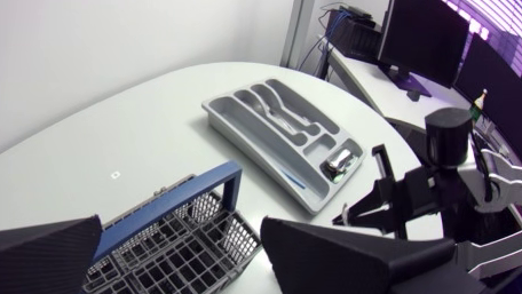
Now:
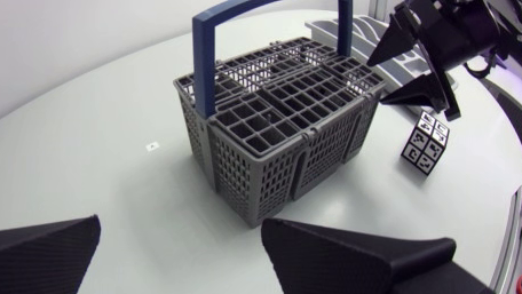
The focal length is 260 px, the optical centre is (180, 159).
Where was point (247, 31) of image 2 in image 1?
[143, 106]
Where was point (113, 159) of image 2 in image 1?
hidden
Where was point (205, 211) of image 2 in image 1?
out of view
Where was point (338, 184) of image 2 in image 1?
out of view
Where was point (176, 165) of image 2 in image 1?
hidden
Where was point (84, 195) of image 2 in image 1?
out of view
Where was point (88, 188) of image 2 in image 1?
out of view
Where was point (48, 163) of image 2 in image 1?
out of view
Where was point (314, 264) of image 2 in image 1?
on the gripper
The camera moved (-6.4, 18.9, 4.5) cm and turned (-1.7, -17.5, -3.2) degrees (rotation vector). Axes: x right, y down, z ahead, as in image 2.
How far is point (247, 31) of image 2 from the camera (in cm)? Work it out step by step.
In image 1: (143, 106)
Lens distortion: too large to triangulate
Estimated depth ≈ 63.4 cm
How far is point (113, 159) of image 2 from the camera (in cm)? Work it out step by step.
In image 1: hidden, so can't triangulate
Estimated depth ≈ 38.5 cm
